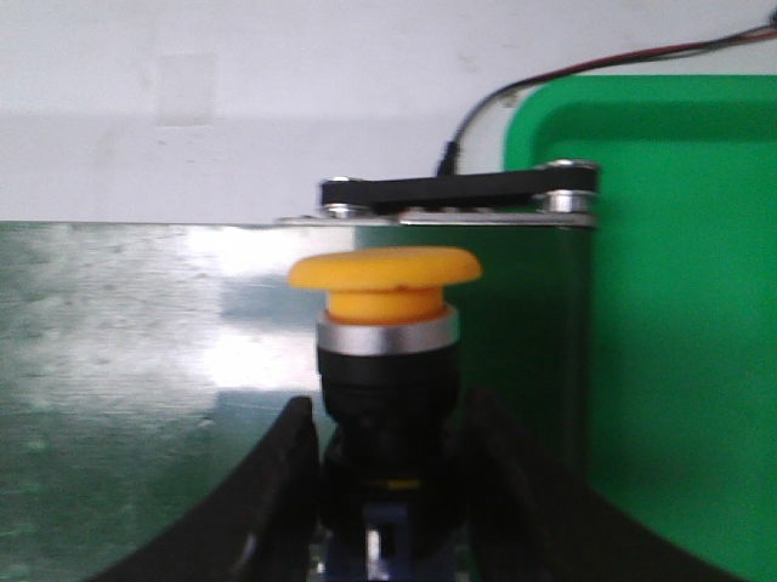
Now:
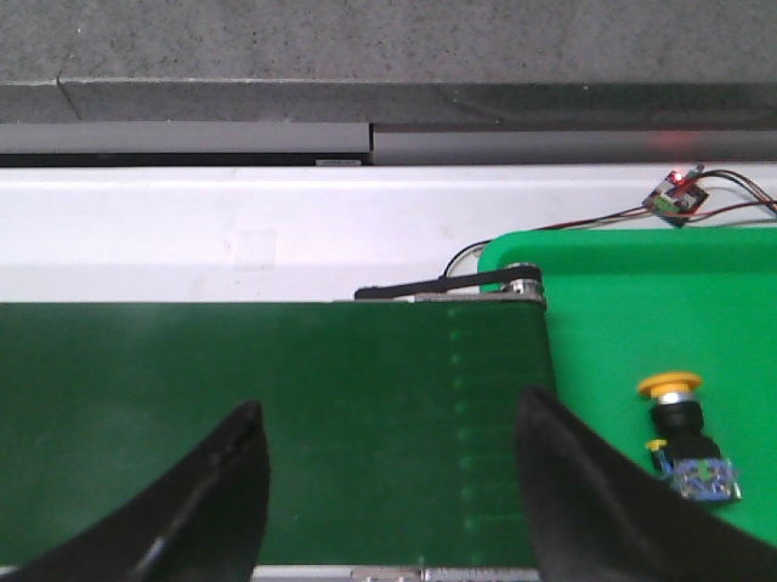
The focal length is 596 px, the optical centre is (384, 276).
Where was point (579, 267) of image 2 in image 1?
[661, 132]
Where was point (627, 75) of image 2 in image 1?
out of view
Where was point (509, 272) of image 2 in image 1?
[550, 175]
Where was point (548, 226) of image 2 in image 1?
[624, 54]
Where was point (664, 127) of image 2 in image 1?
out of view
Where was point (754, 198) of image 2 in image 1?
out of view
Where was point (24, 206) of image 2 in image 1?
out of view
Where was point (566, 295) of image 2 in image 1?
[633, 174]
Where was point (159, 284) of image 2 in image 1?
[53, 144]
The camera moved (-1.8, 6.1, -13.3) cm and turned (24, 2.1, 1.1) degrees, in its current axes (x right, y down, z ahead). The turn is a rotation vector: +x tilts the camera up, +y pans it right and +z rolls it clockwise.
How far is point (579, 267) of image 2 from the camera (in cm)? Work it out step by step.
In image 1: (661, 132)
Lens distortion: small
With the camera's turn undone = (661, 132) rotated by (-24, -2.1, -1.1) degrees = (631, 381)
Shift in y = 381 - 267 = 114 px
Pixels from centre = 381 - 276 = 105 px
Depth = (focal length * move down - pixels from centre * move ahead) / shift = (596 * 6.1 - 105 * (-13.3)) / 114 = (3635.6 - (-1396.5)) / 114 = 5032.1 / 114 = 44.1 cm
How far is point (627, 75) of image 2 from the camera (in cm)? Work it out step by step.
In image 1: out of view, so can't triangulate
Estimated depth ≈ 42.6 cm
